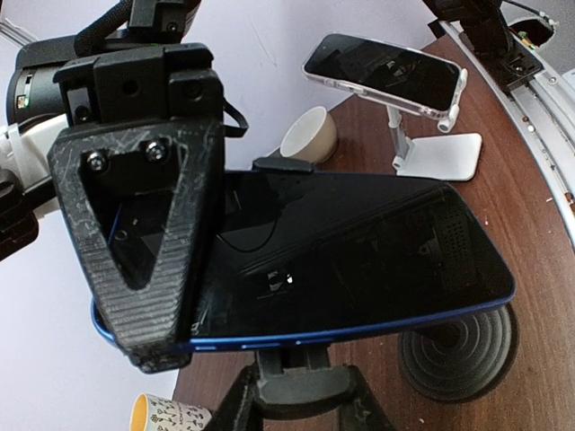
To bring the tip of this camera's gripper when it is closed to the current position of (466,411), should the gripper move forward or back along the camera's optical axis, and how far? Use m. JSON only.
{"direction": "forward", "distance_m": 0.093}

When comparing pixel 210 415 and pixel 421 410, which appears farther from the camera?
pixel 210 415

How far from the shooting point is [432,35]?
1.689 ft

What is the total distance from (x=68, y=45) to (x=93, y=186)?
5.02 inches

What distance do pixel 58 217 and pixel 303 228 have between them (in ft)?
2.296

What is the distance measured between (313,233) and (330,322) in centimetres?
3.1

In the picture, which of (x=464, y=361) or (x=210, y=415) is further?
(x=210, y=415)

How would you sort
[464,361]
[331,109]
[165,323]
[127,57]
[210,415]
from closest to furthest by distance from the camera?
[165,323]
[127,57]
[464,361]
[210,415]
[331,109]

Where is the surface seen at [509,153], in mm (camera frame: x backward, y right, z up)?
(-265, 232, 76)

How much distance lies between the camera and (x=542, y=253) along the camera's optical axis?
0.200 meters

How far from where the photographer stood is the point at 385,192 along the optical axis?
0.116 metres

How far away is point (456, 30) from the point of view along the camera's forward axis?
0.430 metres

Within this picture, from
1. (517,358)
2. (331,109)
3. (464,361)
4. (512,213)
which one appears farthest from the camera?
(331,109)

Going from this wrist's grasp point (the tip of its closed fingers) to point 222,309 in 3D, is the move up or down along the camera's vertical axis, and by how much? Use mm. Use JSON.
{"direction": "up", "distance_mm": 31}

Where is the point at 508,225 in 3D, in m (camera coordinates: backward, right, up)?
(-0.237, 0.200, -0.001)

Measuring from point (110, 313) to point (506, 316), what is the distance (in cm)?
26.8

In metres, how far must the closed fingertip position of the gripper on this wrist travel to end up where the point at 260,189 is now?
0.069

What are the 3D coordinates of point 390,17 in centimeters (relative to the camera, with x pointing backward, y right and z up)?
(-50.0, 19.5, 42.4)

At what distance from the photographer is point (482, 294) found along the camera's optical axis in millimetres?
88

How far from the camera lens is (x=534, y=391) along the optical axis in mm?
154

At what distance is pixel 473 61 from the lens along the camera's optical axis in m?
0.363

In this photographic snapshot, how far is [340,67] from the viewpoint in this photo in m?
0.261

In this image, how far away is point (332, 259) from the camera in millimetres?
91

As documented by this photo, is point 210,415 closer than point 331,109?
Yes

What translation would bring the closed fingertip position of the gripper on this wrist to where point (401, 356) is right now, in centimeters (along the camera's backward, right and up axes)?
(-16.7, 10.0, -7.4)

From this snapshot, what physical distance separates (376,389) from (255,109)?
2.201 ft

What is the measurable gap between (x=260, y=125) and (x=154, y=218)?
0.714 metres
